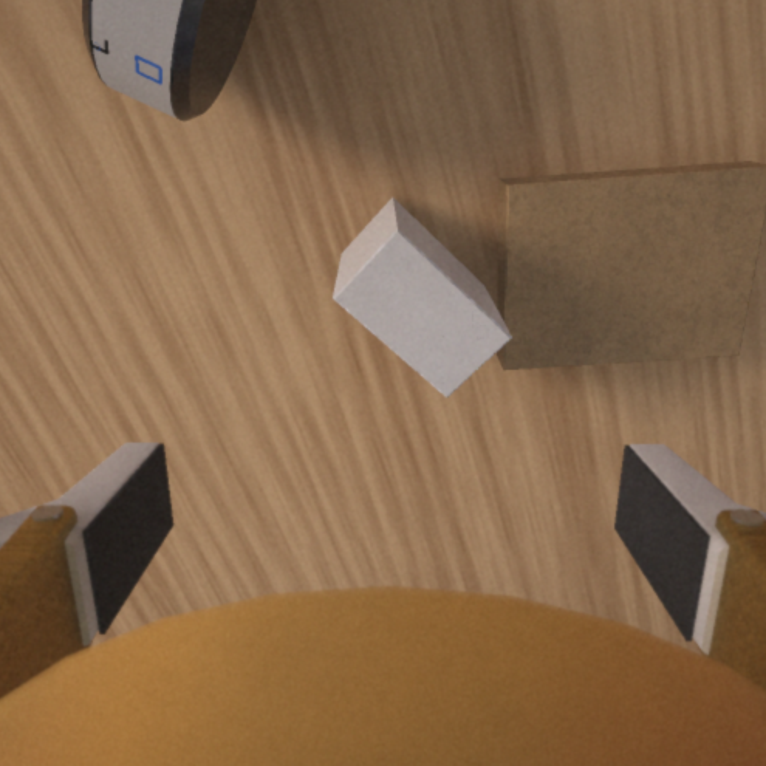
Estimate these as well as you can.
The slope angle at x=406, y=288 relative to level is 0°.
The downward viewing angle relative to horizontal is 66°.
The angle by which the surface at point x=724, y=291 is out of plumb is 90°.
